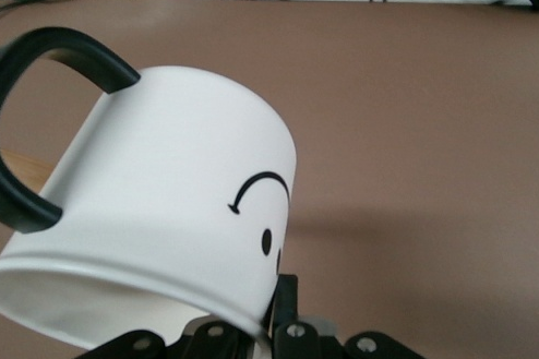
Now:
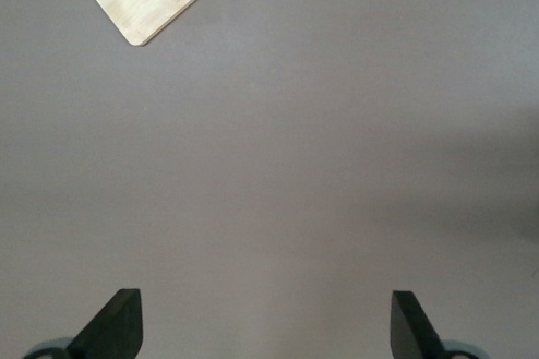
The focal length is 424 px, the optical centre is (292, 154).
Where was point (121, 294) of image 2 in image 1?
on the gripper
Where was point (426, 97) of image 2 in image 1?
out of view
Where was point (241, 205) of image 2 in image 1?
out of view
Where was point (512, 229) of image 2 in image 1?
out of view
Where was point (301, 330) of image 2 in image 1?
out of view
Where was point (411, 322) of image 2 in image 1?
on the gripper
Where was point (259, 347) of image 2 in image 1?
out of view
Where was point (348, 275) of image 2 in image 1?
out of view
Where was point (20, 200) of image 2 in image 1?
out of view
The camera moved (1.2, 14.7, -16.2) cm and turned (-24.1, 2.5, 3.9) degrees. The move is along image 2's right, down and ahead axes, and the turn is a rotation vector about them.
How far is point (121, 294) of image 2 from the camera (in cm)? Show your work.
Same point in image 1: it moves with the camera, so can't triangulate
Depth by eye ≈ 14.7 cm
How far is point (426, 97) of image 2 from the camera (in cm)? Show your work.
Same point in image 1: out of view, so can't triangulate
Depth by eye ≈ 59.4 cm
